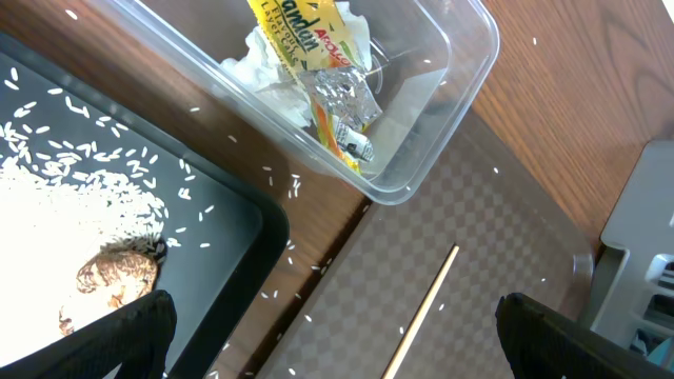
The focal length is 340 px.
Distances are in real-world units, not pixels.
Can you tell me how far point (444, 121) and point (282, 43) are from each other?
112 mm

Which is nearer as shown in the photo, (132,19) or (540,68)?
(132,19)

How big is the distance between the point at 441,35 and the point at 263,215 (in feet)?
0.57

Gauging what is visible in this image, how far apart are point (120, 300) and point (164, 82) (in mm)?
140

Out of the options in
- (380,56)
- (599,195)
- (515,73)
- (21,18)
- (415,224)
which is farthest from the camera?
(599,195)

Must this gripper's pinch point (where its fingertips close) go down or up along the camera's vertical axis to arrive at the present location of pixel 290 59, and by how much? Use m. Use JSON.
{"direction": "up", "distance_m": 0.117}

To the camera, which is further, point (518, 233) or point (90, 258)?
point (518, 233)

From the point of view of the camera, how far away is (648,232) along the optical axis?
386 millimetres

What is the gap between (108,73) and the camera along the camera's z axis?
0.21 meters

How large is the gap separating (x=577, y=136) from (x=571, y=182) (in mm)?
54

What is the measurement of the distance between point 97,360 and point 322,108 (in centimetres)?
17.8

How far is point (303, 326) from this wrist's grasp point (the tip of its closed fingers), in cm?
19.5

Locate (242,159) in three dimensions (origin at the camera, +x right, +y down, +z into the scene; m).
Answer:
(-0.070, -0.022, 0.246)

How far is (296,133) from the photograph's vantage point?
160mm

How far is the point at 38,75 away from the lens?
0.20 metres

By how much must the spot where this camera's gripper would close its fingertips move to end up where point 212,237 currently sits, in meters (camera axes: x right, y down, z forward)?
(-0.089, 0.000, 0.145)

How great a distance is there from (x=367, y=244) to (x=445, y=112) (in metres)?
0.13

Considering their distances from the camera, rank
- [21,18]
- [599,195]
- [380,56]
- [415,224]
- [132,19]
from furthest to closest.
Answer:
[599,195]
[415,224]
[380,56]
[21,18]
[132,19]

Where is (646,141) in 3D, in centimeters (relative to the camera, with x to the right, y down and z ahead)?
(40.3, -6.4, 44.5)

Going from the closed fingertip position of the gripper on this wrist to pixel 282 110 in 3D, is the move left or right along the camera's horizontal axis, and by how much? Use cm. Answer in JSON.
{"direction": "left", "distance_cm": 3.7}

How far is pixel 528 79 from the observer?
13.91 inches

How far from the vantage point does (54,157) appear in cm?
20.1

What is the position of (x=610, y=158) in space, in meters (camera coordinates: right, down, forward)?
(0.334, -0.039, 0.418)

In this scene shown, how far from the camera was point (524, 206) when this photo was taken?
1.180 feet

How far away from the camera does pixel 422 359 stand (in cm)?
32.2

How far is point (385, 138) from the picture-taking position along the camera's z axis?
0.24 m

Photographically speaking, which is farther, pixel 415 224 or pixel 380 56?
pixel 415 224
